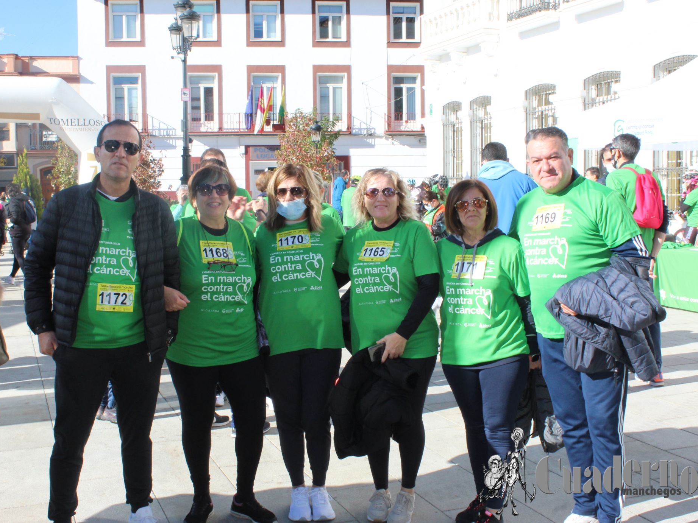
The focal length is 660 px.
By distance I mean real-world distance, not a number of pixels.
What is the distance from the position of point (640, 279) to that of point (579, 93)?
11.7 meters

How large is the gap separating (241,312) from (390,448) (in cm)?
169

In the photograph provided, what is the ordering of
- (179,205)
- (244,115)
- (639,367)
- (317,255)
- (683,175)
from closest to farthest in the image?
1. (639,367)
2. (317,255)
3. (179,205)
4. (683,175)
5. (244,115)

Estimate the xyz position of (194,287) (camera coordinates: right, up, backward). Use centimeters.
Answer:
(-76, -13, -323)

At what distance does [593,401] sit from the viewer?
3.06 meters

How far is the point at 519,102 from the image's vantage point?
49.9 ft

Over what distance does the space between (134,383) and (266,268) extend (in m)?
0.86

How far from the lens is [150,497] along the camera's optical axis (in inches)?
133

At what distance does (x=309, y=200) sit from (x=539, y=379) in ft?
4.99

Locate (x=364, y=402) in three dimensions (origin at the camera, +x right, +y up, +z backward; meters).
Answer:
(0.07, -0.68, -3.21)

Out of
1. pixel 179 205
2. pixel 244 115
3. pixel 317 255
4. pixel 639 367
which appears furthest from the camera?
pixel 244 115

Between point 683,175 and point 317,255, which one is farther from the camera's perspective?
point 683,175

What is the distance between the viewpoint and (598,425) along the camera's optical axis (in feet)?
9.99

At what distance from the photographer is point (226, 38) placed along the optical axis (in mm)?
28049

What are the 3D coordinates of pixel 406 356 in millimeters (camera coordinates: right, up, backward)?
(282, -471, -3269)

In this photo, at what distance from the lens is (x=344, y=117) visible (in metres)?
29.0

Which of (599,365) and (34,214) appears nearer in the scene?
(599,365)

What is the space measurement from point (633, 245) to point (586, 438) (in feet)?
3.12

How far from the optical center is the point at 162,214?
124 inches

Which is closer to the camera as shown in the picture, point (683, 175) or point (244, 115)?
point (683, 175)

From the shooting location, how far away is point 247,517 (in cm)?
336

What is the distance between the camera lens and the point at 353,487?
148 inches

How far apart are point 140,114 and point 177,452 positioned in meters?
25.6
